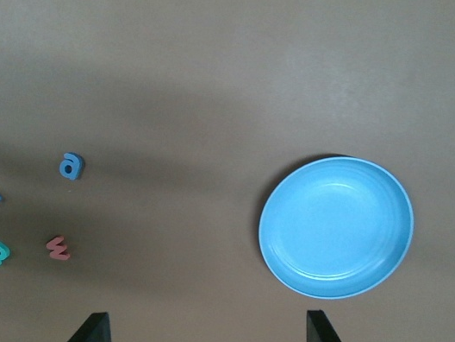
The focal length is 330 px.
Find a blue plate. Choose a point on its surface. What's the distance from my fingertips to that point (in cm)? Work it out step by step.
Where the fingertips would meet: pixel (209, 315), depth ≈ 16.4 cm
Blue plate: pixel (337, 218), depth ≈ 44.6 cm
Forward = object depth - fingertip depth = 44.6 - 16.4 = 28.2 cm
Right of the fingertips ≈ 15.3 cm
Down from the fingertips ≈ -2.6 cm
Straight-line distance = √(forward² + right² + down²) = √(28.2² + 15.3² + (-2.6)²) = 32.2 cm
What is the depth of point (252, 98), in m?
0.408
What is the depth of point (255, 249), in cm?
46.5
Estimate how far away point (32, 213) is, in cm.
45.8
